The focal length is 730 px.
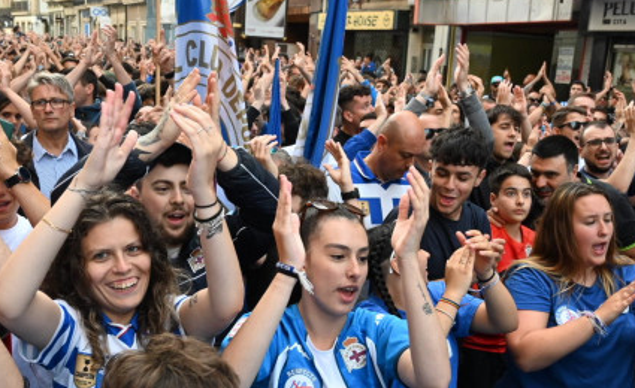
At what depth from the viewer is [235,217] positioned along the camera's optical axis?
3422 millimetres

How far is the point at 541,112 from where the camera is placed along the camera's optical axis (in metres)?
7.75

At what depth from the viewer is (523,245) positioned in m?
3.95

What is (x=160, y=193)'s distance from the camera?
313 centimetres

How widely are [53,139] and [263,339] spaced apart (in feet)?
11.1

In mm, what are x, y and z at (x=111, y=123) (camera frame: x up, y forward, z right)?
(231, 2416, -676)

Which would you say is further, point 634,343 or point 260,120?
point 260,120

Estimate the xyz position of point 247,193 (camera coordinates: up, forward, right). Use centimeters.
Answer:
(0, 315, -30)

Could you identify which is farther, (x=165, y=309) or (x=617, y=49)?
(x=617, y=49)

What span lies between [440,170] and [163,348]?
7.86ft

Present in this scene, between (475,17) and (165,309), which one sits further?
(475,17)

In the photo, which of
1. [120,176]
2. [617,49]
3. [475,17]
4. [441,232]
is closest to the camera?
[120,176]

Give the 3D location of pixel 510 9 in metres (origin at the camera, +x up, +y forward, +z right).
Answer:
(4.35, 17.81, 4.57)

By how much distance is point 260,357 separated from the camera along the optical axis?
2146 mm

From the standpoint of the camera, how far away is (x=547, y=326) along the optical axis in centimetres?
287

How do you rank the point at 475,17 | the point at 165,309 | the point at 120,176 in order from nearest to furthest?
the point at 165,309 < the point at 120,176 < the point at 475,17

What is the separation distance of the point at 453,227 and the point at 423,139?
2.27 ft

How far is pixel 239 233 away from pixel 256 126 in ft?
14.0

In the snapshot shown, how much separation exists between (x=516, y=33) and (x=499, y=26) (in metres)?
0.75

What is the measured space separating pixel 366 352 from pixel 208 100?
1749 millimetres

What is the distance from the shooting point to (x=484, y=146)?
3.83 m

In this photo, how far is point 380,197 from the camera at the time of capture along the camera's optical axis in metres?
4.47

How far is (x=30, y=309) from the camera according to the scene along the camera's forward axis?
210cm
